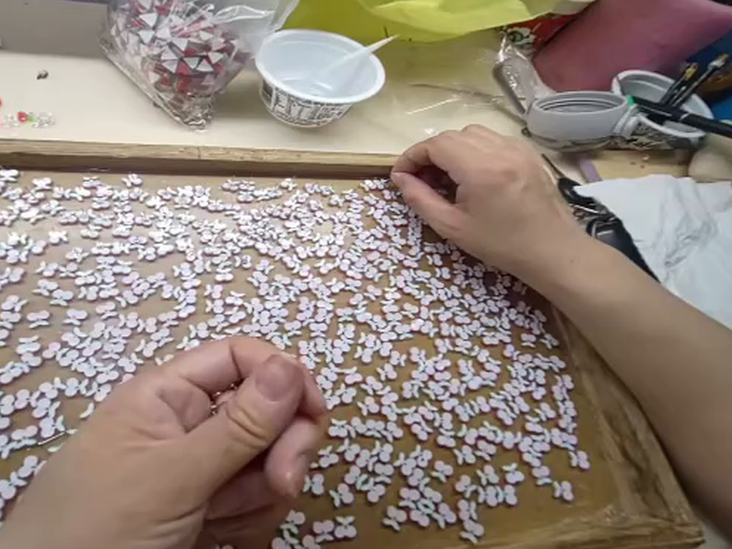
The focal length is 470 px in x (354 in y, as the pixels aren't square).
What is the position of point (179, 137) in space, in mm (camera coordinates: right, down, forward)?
(-120, -115, 270)

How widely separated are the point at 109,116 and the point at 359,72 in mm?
175

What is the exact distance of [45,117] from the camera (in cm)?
24.1

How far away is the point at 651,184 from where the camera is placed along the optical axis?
36.0cm

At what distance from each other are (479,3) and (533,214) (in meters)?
0.162

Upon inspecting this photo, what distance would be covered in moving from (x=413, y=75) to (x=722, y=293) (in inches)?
11.41

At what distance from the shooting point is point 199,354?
173 millimetres

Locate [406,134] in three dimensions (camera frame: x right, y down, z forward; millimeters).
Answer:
(30, -138, 336)

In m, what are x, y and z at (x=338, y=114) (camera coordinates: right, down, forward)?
(-0.018, -0.142, 0.292)

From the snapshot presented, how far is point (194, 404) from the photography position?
0.542 feet

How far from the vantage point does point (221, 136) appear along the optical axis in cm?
28.0

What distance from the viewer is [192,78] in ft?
0.790

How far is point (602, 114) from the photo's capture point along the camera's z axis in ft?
1.129

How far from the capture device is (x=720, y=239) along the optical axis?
14.77 inches

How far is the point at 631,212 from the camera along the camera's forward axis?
1.103 ft
